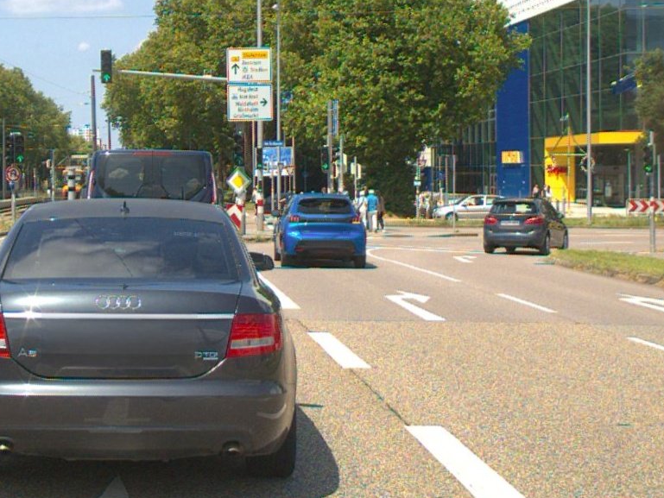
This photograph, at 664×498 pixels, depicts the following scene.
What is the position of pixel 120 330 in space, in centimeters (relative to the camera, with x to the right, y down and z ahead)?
(-101, 37, 659)

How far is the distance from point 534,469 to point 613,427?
5.65ft

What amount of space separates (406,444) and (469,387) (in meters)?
2.70

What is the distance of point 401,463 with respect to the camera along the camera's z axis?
319 inches

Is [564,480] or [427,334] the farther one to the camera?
[427,334]

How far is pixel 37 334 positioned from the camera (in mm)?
6390

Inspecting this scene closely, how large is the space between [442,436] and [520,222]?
30.9 meters

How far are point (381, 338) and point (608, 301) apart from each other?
244 inches

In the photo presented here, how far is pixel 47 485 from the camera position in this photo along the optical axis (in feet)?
21.6

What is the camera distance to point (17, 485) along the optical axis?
6548 mm

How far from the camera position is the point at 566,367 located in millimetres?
12566

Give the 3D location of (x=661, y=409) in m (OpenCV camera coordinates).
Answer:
(2.30, 1.07, 10.16)

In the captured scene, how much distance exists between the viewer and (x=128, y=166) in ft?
67.1

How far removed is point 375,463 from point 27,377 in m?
2.31

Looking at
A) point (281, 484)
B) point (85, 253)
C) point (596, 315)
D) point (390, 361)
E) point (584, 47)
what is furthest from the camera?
point (584, 47)

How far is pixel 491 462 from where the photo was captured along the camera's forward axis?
8022 mm

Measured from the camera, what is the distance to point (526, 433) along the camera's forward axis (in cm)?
902

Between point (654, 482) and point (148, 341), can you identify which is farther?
point (654, 482)

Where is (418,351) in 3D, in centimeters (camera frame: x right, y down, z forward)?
(81, 93, 1348)

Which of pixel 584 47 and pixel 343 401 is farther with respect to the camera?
pixel 584 47

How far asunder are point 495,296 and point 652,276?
238 inches

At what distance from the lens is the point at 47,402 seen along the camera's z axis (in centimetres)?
643

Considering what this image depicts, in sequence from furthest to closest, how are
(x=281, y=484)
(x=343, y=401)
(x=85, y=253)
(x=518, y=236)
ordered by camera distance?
(x=518, y=236), (x=343, y=401), (x=85, y=253), (x=281, y=484)
